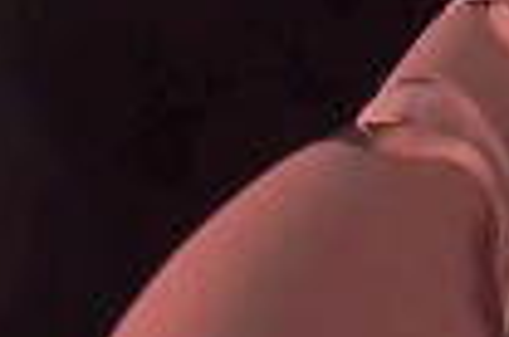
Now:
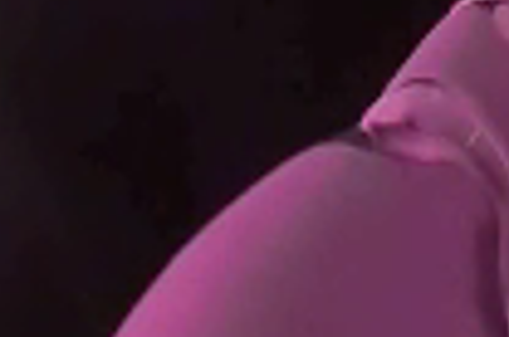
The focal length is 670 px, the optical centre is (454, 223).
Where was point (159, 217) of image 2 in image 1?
[169, 169]
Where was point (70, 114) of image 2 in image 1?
[80, 72]
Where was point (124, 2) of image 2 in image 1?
out of view
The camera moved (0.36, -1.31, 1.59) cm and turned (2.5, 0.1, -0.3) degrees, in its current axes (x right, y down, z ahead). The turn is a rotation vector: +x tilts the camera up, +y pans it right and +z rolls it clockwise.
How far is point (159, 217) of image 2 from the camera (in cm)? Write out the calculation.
Match in image 1: (169, 169)
Lens distortion: too large to triangulate
Depth by eye ≈ 65.1 cm
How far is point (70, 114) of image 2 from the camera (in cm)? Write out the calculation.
Match in image 1: (80, 72)
Lens distortion: too large to triangulate
Depth by eye ≈ 70.9 cm
